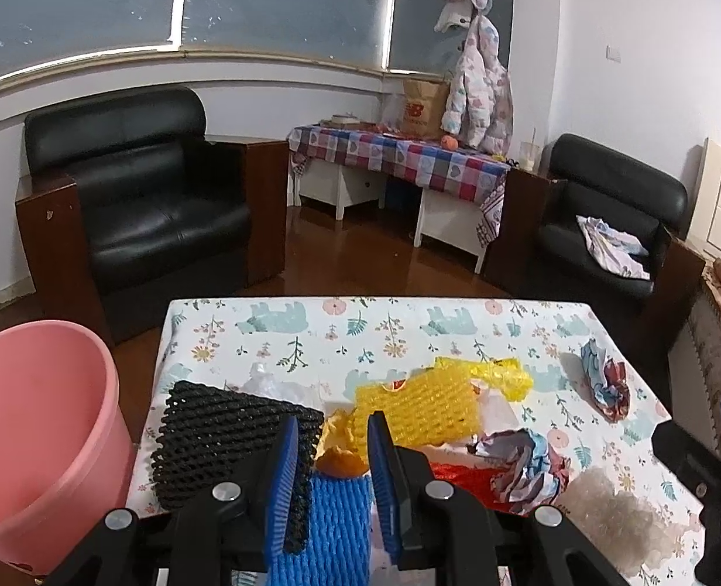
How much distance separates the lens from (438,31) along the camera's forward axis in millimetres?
1792

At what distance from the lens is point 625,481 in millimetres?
211

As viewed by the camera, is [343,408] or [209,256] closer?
[343,408]

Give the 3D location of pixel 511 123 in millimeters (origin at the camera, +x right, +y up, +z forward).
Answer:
(843, 957, 1731)

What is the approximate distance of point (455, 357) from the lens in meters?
0.33

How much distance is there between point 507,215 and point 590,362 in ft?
4.04

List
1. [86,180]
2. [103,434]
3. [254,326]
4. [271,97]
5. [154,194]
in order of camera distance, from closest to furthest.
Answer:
1. [103,434]
2. [254,326]
3. [86,180]
4. [154,194]
5. [271,97]

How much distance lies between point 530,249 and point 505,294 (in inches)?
9.78

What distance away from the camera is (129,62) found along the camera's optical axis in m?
1.09

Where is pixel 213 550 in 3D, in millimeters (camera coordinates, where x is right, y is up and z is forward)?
(-28, -49, 52)

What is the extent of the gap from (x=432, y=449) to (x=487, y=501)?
49 mm

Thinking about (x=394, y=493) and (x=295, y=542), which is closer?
(x=394, y=493)

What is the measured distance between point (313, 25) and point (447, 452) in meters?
2.36

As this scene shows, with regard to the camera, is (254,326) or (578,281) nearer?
(254,326)

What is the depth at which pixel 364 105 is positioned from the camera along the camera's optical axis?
7.856 ft

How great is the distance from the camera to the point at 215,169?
1.19m

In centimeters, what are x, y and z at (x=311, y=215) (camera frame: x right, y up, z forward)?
(-29.5, 48.3, 217.7)

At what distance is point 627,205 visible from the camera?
141.3 cm

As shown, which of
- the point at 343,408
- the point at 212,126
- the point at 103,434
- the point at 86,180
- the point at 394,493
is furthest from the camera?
the point at 212,126

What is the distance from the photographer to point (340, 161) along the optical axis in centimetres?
192.2

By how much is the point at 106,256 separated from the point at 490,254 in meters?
1.47

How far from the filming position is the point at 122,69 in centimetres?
108.4

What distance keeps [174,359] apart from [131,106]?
1436 millimetres
